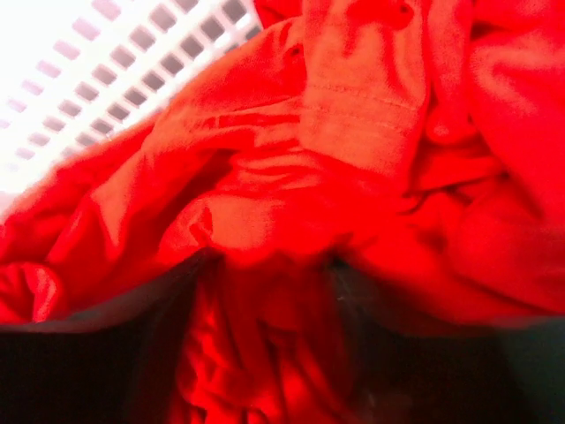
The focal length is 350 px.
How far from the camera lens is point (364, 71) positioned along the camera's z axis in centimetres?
10.8

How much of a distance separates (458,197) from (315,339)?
0.231 feet

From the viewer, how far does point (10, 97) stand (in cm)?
11.6

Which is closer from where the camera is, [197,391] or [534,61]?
[534,61]

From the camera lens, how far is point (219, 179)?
136mm

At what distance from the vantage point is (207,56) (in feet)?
0.42

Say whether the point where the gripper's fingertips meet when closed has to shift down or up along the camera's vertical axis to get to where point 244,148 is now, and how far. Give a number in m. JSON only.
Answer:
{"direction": "up", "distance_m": 0.042}

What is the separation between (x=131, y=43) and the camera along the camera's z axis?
0.369 ft

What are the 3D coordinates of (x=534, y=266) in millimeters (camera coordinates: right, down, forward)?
(72, 14, 97)

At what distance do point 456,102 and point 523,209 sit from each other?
0.04 metres

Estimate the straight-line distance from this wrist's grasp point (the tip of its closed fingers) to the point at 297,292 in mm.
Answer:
25

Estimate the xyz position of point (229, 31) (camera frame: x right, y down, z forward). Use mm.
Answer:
(-19, -65, 121)

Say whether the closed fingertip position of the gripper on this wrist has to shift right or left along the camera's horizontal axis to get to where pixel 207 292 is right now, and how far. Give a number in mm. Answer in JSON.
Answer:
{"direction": "left", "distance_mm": 23}

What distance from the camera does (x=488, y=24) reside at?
98 millimetres

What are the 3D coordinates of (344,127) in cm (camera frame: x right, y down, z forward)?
(2.0, -2.9, 11.2)

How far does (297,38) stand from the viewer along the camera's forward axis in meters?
0.11

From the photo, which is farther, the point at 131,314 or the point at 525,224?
the point at 525,224

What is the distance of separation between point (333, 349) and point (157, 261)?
0.263ft

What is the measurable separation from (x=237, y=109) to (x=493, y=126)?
0.08 metres

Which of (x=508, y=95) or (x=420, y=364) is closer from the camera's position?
(x=420, y=364)

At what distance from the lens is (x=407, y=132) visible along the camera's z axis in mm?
106

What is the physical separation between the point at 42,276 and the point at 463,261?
0.15 metres

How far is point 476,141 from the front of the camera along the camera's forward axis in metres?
0.11

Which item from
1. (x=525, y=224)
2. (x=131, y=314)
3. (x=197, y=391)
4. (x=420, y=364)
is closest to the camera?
(x=420, y=364)

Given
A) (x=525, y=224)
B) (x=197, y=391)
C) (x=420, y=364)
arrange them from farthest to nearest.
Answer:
1. (x=197, y=391)
2. (x=525, y=224)
3. (x=420, y=364)

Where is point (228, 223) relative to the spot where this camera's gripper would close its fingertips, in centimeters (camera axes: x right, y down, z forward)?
(-1.4, -1.4, -2.2)

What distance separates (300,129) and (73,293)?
0.11 metres
